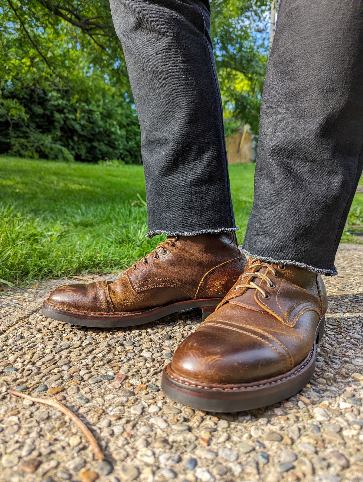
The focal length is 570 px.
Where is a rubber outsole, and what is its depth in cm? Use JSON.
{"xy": [128, 317], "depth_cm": 63.4}
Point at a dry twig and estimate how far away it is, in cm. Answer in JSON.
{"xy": [69, 414], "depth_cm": 47.2}
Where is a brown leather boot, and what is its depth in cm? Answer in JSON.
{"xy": [155, 284], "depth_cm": 63.6}
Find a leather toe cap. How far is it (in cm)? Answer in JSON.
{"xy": [229, 355], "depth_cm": 47.6}
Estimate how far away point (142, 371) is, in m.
0.546
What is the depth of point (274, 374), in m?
0.483
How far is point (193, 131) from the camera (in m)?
0.614
